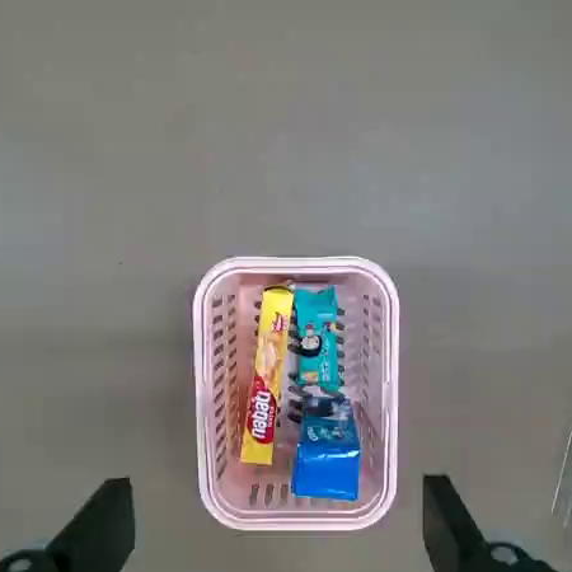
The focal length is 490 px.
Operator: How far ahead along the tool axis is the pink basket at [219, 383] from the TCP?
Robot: 37 centimeters more.
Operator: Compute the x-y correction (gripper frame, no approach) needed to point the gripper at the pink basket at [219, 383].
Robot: Shift 9 centimeters left and 7 centimeters down.
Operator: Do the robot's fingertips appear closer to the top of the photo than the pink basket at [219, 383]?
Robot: No.
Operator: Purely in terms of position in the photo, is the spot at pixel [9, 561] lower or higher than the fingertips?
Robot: The spot at pixel [9, 561] is lower in the photo.
